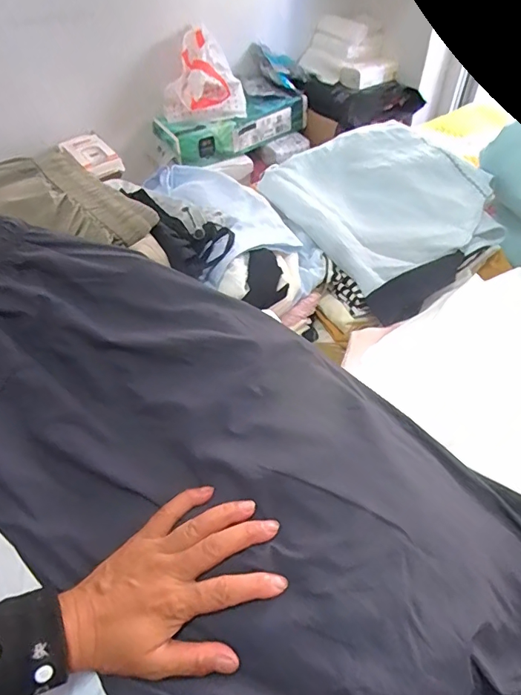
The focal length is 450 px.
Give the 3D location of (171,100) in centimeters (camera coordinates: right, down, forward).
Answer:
(-26.3, -73.2, 133.6)

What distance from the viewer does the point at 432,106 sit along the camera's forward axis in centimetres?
155.4

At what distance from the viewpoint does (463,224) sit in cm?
58.2

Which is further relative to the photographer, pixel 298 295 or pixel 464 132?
pixel 464 132

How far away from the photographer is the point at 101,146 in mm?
1220

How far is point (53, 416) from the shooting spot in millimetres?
377

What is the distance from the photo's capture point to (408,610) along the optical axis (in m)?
0.285

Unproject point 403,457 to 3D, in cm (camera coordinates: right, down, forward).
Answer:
(11.3, 8.8, 35.7)

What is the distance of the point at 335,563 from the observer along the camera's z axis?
0.995 ft

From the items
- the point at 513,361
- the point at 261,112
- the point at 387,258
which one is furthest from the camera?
the point at 261,112

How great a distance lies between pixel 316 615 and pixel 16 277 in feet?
1.225

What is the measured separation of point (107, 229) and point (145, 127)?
1.145 meters

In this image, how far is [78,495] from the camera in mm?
362

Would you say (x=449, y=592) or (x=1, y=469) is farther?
(x=1, y=469)

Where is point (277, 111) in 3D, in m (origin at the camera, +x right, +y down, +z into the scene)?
(0.054, -0.762, 1.450)

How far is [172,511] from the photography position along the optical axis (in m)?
0.338

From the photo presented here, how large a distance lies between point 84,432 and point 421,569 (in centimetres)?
27.6

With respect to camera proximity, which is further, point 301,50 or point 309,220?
point 301,50

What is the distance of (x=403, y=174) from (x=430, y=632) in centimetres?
53.9

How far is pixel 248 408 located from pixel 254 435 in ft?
0.076

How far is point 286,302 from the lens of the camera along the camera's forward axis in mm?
535

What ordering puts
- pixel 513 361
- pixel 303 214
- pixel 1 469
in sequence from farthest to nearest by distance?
pixel 303 214 > pixel 513 361 > pixel 1 469

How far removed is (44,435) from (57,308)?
0.113m
